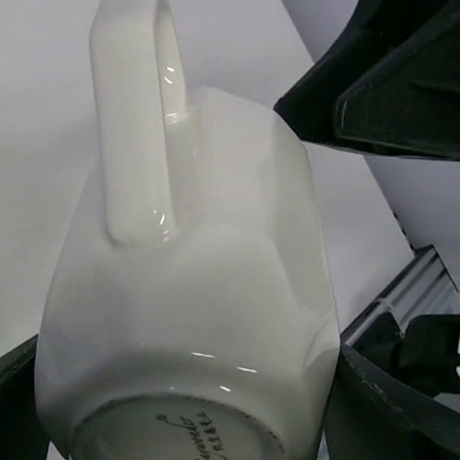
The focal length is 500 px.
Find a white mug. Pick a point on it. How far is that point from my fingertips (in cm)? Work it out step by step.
Where the fingertips would meet: at (193, 346), depth: about 14.9 cm
White mug: at (187, 348), depth: about 9.4 cm
Ahead = object depth - fingertip depth = 9.4 - 14.9 = -5.5 cm
Right of the fingertips: about 0.1 cm
Down from the fingertips: about -0.6 cm
Distance = sqrt(ahead^2 + right^2 + down^2) = sqrt((-5.5)^2 + 0.1^2 + (-0.6)^2) = 5.5 cm
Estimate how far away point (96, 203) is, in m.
0.114
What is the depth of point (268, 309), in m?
0.105
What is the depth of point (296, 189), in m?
0.134
